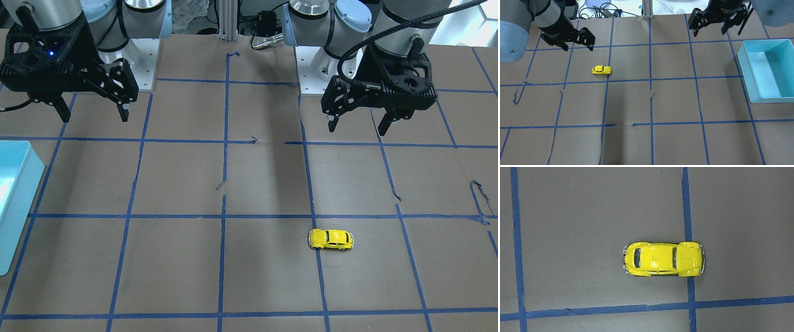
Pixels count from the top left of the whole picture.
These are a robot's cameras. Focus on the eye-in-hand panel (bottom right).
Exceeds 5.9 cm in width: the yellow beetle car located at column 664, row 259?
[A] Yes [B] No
B
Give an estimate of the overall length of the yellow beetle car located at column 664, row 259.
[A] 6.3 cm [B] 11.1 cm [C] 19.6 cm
B
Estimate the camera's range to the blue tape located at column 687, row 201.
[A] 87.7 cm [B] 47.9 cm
B
